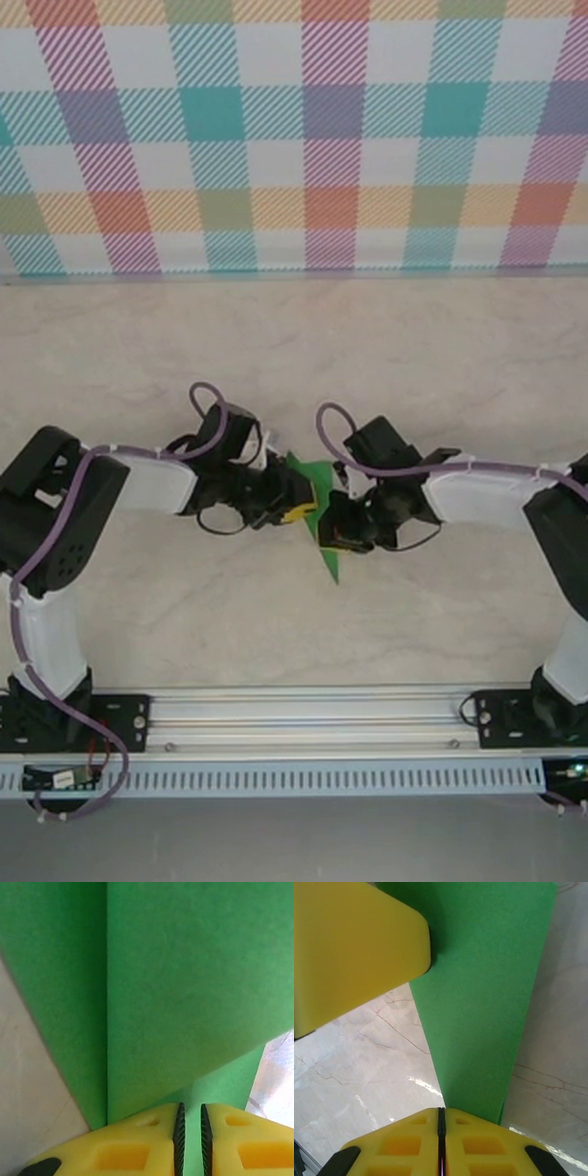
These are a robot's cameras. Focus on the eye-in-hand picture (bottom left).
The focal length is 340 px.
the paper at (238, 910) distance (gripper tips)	63 millimeters
